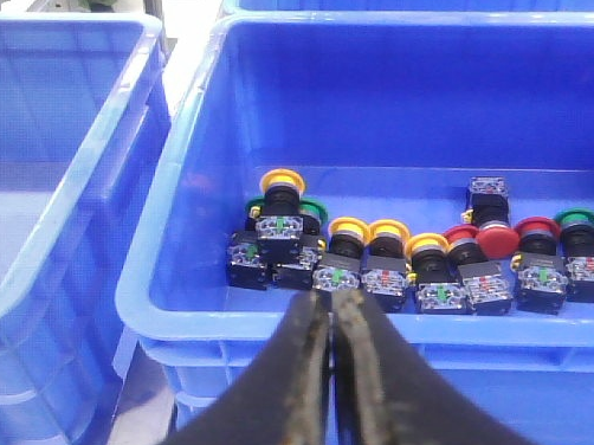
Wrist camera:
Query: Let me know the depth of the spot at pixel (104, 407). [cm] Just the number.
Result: 39.8
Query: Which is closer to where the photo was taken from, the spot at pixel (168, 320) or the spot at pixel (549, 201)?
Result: spot at pixel (168, 320)
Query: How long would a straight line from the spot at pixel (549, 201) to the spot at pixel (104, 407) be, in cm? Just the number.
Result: 42.3
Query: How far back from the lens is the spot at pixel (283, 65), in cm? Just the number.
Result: 51.4
